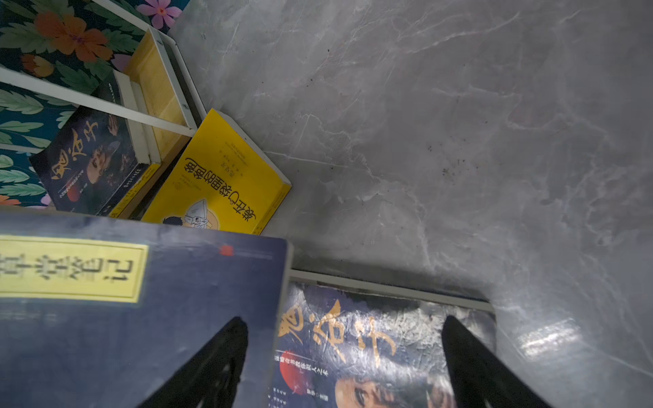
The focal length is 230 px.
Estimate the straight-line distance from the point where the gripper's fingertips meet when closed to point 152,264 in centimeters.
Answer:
10.9

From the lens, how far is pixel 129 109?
232mm

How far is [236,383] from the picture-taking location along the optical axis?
0.084 m

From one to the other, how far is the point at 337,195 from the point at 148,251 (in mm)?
151

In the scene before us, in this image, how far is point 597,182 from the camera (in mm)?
151

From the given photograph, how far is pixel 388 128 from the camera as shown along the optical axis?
0.701 feet

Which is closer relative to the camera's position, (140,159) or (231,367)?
(231,367)

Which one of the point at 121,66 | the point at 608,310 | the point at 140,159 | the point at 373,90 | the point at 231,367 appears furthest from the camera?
the point at 121,66

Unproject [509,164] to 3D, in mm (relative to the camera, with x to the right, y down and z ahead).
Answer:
(125, -23, 172)

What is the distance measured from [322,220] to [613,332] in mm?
218

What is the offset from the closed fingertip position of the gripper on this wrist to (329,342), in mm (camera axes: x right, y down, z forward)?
(-10, 69, 106)

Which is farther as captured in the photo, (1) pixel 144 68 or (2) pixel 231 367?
(1) pixel 144 68

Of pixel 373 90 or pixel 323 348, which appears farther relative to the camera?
pixel 373 90

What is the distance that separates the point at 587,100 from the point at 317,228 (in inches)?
8.97

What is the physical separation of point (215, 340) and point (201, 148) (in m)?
0.274

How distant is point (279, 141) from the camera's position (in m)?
0.271

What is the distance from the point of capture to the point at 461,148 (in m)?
0.187

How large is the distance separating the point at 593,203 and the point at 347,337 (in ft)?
0.646

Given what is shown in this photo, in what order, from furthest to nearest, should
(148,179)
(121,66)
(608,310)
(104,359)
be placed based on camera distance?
(121,66)
(148,179)
(608,310)
(104,359)

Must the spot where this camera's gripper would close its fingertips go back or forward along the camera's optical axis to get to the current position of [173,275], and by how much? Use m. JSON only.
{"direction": "forward", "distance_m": 0.033}

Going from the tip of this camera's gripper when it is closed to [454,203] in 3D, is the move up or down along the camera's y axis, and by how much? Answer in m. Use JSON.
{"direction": "up", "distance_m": 0.045}

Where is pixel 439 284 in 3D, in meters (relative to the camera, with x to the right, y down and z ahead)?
(0.079, 0.067, 0.186)

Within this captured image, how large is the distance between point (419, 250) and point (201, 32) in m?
0.423

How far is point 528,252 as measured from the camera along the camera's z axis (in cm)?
16.3

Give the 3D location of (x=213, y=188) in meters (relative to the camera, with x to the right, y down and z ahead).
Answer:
(-0.159, -0.009, 0.284)

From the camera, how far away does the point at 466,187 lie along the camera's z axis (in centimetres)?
18.3

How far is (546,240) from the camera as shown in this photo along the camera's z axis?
160 mm
